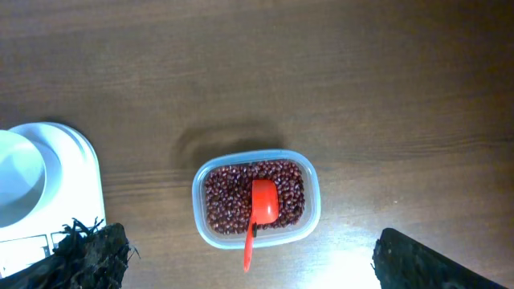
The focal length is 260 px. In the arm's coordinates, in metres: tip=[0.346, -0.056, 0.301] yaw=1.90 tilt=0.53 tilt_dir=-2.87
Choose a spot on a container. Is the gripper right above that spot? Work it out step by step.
Container: pixel (279, 236)
Where the gripper would land: (249, 189)
Offset right in the picture ≈ 0.038 m
Offset up in the picture ≈ -0.058 m
Picture right, in the arm's axes = (cos(yaw), sin(yaw)) = (cos(1.90), sin(1.90)) = (-0.323, 0.946)
Picture up, in the arm's axes = (-sin(yaw), cos(yaw)) = (-0.946, -0.323)
Move = offset right * picture right + offset up * picture up = 0.038 * (-0.323, 0.946) + (-0.058) * (-0.946, -0.323) = (0.043, 0.055) m
Goal = tip + move = (0.346, -0.056) + (0.043, 0.055) = (0.389, -0.001) m
Distance to move = sqrt(0.043^2 + 0.055^2) = 0.070 m
Lined up (within 0.02 m)? 0.070 >= 0.02, so no
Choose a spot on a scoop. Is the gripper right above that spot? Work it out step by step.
Scoop: pixel (265, 195)
Where the gripper would land: (249, 189)
Offset right in the picture ≈ 0.020 m
Offset up in the picture ≈ -0.006 m
Picture right, in the arm's axes = (cos(yaw), sin(yaw)) = (cos(1.90), sin(1.90)) = (-0.323, 0.946)
Picture up, in the arm's axes = (-sin(yaw), cos(yaw)) = (-0.946, -0.323)
Move = offset right * picture right + offset up * picture up = 0.020 * (-0.323, 0.946) + (-0.006) * (-0.946, -0.323) = (-0.001, 0.021) m
Goal = tip + move = (0.346, -0.056) + (-0.001, 0.021) = (0.345, -0.035) m
Distance to move = sqrt((-0.001)^2 + 0.021^2) = 0.021 m
Lined up (within 0.02 m)? 0.021 >= 0.02, so no
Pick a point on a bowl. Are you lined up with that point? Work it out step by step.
Bowl: pixel (22, 163)
Where the gripper would land: (249, 189)
Offset right in the picture ≈ -0.317 m
Offset up in the picture ≈ 0.034 m
Picture right, in the arm's axes = (cos(yaw), sin(yaw)) = (cos(1.90), sin(1.90)) = (-0.323, 0.946)
Picture up, in the arm's axes = (-sin(yaw), cos(yaw)) = (-0.946, -0.323)
Move = offset right * picture right + offset up * picture up = -0.317 * (-0.323, 0.946) + 0.034 * (-0.946, -0.323) = (0.070, -0.311) m
Goal = tip + move = (0.346, -0.056) + (0.070, -0.311) = (0.416, -0.367) m
Distance to move = sqrt(0.070^2 + (-0.311)^2) = 0.319 m
Lined up (within 0.02 m)? 0.319 >= 0.02, so no
